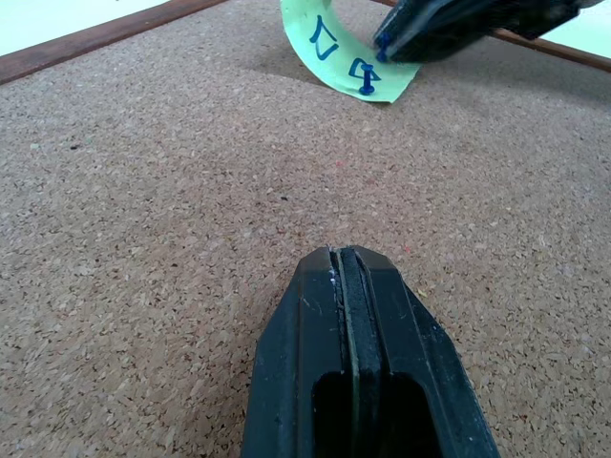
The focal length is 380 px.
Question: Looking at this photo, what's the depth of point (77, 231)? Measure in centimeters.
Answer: Around 11.1 centimeters.

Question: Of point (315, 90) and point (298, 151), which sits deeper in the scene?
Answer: Point (315, 90) is the farther one.

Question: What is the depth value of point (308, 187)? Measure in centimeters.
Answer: It's about 13.5 centimeters away.

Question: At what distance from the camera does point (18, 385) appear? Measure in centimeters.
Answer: Around 8.2 centimeters.

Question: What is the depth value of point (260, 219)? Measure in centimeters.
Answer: Estimated at 12.2 centimeters.

